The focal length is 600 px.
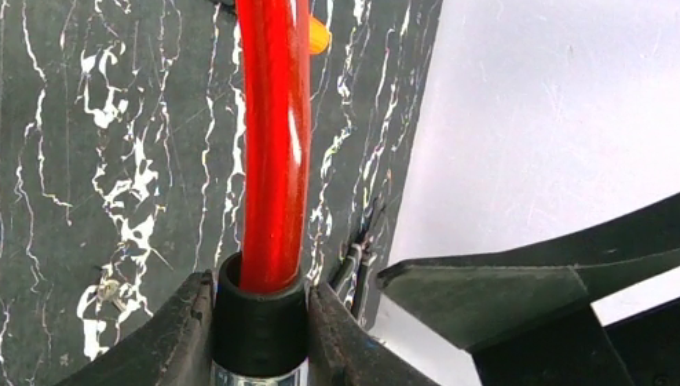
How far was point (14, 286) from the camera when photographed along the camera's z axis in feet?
0.915

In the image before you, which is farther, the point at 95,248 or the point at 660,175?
the point at 660,175

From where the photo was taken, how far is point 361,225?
0.703 m

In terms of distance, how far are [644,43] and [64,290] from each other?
2.167 ft

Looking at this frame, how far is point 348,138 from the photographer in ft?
1.984

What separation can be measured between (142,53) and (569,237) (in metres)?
0.234

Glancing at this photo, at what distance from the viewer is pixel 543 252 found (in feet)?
0.692

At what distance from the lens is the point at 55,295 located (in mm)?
305

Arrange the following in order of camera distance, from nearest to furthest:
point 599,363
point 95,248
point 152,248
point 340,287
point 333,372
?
point 333,372
point 599,363
point 95,248
point 152,248
point 340,287

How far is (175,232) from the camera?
0.386 metres

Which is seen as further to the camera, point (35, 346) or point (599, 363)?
point (35, 346)

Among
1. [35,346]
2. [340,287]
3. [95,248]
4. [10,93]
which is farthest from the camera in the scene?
[340,287]

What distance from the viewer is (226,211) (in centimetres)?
43.7

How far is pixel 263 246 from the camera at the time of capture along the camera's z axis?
12.4 cm

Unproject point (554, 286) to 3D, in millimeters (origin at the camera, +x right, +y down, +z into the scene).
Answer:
(73, 32, 213)

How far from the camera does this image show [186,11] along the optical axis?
0.345 meters

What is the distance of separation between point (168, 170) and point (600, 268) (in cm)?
25.1

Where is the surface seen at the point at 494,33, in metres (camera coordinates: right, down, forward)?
(0.187, -0.194, 0.764)

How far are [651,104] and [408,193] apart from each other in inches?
11.77

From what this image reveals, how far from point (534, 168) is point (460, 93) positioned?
0.132m

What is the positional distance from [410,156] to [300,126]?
2.358 feet

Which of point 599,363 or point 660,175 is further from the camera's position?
point 660,175

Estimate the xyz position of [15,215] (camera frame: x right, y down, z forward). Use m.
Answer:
(-0.156, 0.011, 0.270)
